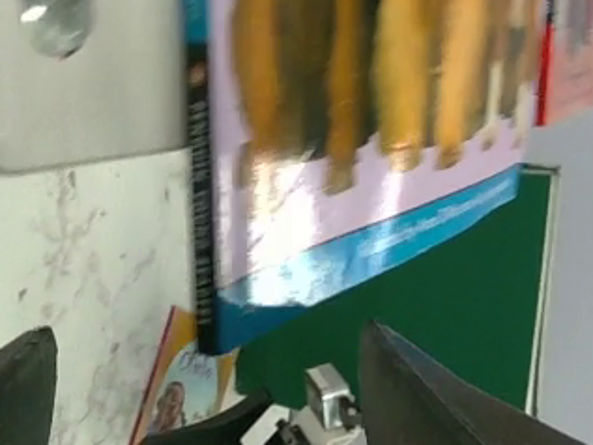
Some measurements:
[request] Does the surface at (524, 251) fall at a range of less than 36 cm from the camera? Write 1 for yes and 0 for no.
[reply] 0
